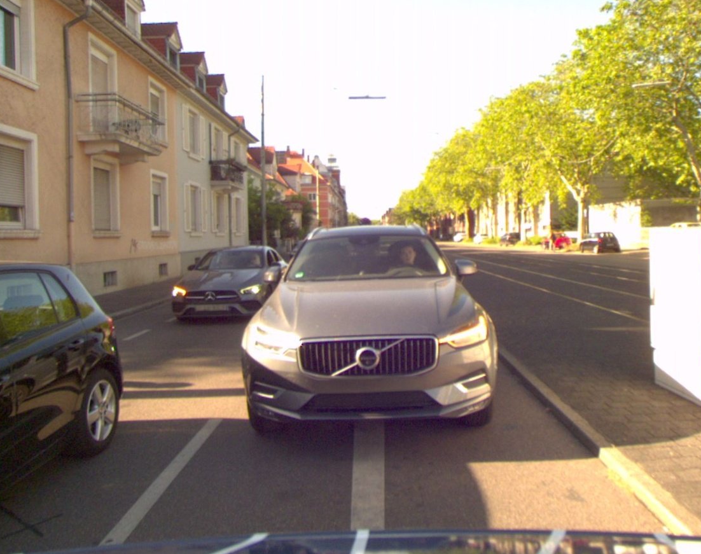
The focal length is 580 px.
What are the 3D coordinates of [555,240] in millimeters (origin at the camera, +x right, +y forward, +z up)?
(15483, 43199, 2792)

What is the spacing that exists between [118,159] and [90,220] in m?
2.50

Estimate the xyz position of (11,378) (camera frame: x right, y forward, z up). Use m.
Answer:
(-1.94, 3.42, -0.57)

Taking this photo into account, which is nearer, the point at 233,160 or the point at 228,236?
the point at 233,160

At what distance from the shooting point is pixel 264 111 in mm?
38192

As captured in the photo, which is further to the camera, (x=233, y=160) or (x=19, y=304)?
(x=233, y=160)

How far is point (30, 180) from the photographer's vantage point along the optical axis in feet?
41.2

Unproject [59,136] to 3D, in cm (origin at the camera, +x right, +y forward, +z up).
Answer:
(-686, 1363, 332)

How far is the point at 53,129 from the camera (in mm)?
13388

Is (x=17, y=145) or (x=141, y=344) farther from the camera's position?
(x=17, y=145)

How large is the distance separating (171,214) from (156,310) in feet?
26.5

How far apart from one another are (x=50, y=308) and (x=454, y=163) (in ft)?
243

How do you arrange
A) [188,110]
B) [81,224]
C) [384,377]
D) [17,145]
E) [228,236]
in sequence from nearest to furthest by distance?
1. [384,377]
2. [17,145]
3. [81,224]
4. [188,110]
5. [228,236]

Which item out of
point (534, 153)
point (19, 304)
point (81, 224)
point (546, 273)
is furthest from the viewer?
point (534, 153)

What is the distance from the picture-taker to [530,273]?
2059cm

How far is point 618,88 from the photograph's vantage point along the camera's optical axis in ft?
93.4

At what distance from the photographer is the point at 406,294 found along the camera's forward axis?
203 inches

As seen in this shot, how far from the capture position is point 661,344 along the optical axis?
16.5ft

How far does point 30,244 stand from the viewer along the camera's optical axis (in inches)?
495

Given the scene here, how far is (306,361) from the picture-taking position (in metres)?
3.83

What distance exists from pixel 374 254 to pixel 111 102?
13.8 m

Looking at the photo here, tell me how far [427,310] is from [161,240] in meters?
17.4

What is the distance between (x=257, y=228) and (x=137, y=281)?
67.4 feet
